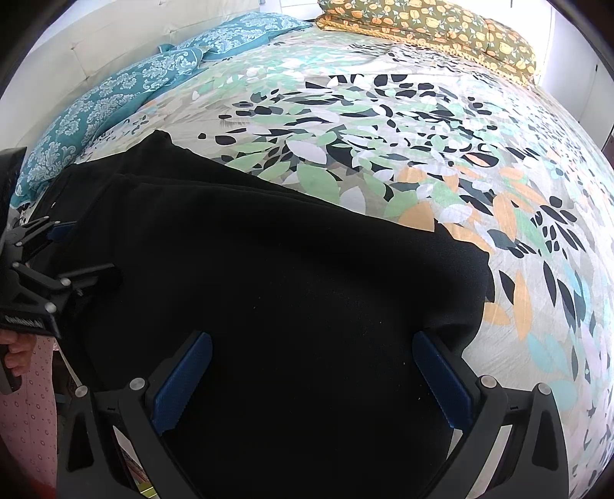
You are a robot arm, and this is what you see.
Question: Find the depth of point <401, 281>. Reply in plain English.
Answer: The camera is 4.3in from point <401, 281>.

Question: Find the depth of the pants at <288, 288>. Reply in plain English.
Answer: The camera is 4.6in from the pants at <288, 288>.

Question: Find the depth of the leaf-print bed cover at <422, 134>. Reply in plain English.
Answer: The camera is 8.4in from the leaf-print bed cover at <422, 134>.

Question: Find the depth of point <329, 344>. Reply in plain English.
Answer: The camera is 4.1in from point <329, 344>.

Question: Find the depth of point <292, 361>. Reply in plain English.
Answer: The camera is 4.0in from point <292, 361>.

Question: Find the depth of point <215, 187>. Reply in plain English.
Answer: The camera is 5.5in from point <215, 187>.

